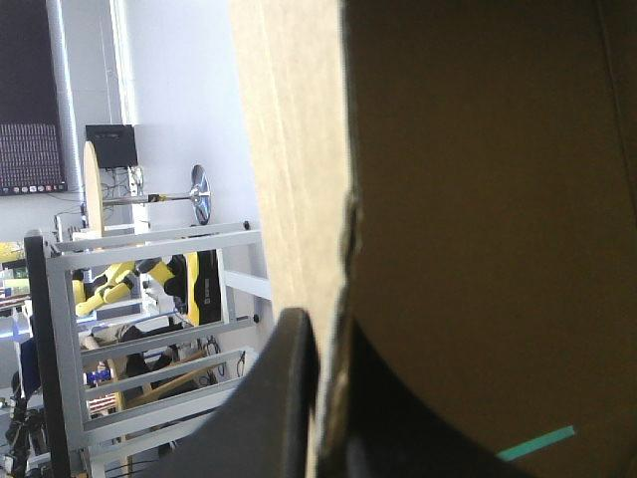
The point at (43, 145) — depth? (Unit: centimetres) about 502 centimetres
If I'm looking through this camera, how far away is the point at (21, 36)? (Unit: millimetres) about 4904 millimetres
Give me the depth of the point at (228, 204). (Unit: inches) about 128 inches
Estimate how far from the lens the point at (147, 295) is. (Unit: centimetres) about 387 centimetres
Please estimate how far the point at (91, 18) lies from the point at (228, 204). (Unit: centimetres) about 317 centimetres
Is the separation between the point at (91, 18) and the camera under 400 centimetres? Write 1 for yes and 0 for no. 0
